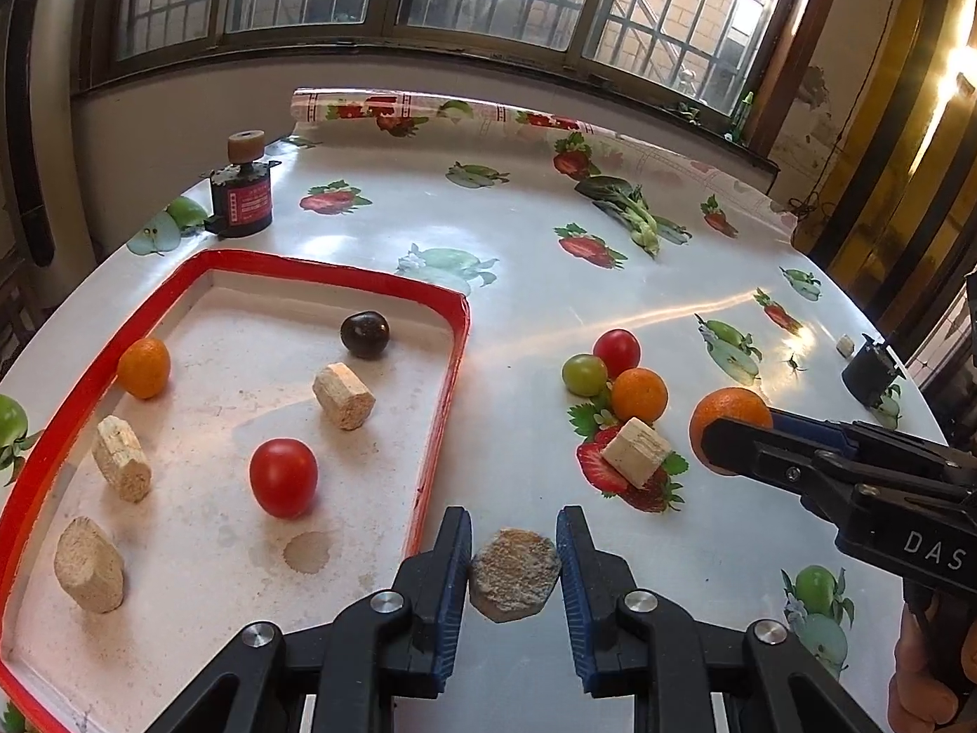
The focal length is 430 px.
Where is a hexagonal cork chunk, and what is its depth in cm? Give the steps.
Position in the image: (514, 574)
Endpoints: (473, 558), (551, 593)
Size in the image = √((551 − 473)² + (593 − 558)²) = 85 px
Actual size ≈ 2.3 cm
Depth = focal length × actual size / size in the image = 430 × 2.3 / 85 = 11.6 cm
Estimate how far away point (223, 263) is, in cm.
24.5
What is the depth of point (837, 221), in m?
1.11
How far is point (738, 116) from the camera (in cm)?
108.4
